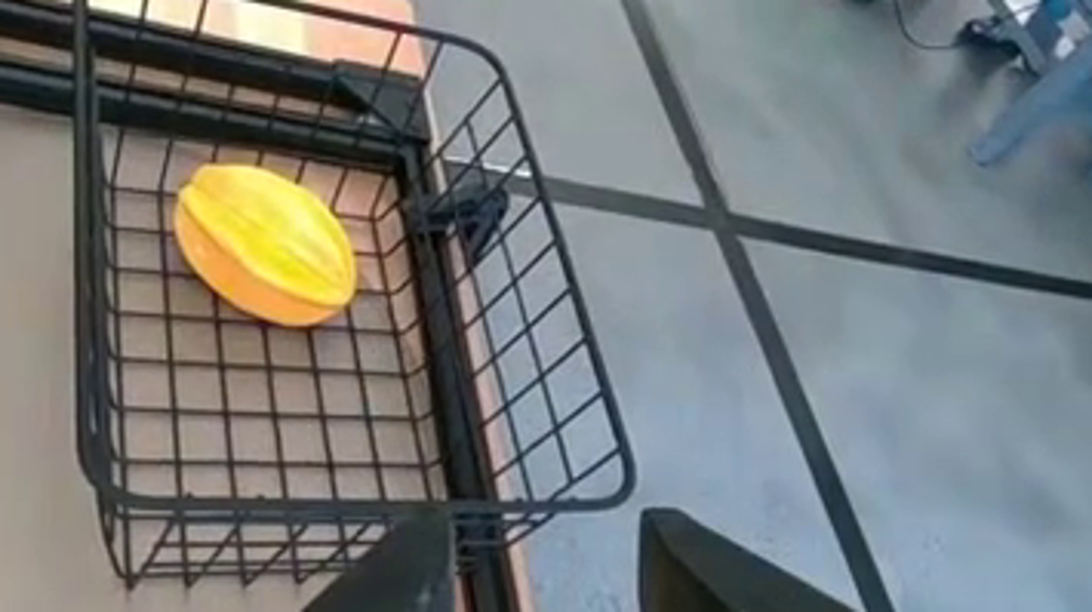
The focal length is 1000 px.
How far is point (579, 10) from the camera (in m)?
2.51
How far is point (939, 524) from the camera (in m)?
1.92
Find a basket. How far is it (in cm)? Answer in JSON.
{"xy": [275, 438], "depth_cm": 50.3}
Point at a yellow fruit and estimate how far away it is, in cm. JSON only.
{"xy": [266, 250], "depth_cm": 50.7}
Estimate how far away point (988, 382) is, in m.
2.27
